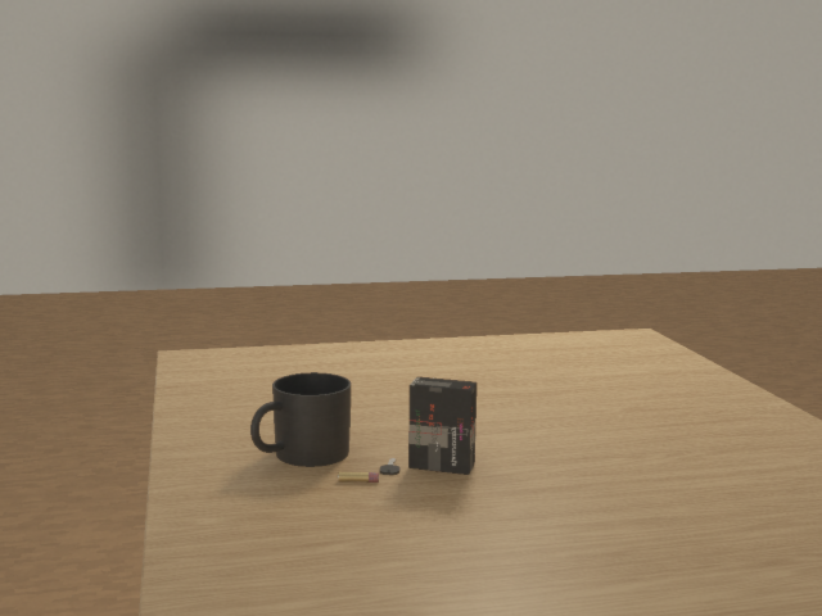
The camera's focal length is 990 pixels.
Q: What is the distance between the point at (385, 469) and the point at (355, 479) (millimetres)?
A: 47
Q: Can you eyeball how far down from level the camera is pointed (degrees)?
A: 13
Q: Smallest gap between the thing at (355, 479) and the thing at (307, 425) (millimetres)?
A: 43
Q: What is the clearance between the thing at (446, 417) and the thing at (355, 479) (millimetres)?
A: 47
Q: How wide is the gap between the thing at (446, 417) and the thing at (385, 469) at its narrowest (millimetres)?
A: 10
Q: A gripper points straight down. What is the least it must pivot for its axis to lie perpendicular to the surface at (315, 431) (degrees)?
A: 88
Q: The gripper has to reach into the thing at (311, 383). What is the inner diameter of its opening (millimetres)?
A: 86
